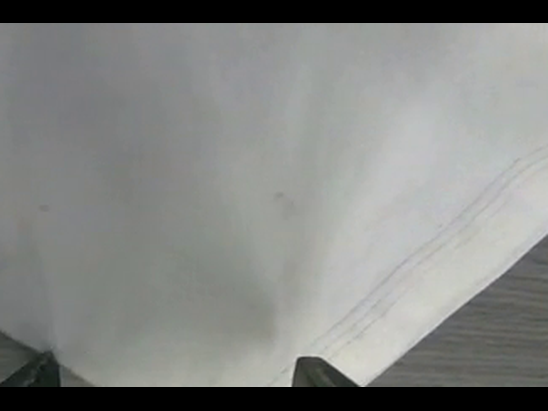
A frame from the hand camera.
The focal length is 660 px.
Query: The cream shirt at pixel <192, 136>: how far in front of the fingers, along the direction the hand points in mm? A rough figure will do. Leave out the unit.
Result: 23
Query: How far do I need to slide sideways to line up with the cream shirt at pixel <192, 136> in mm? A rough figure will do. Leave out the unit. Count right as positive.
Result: +3
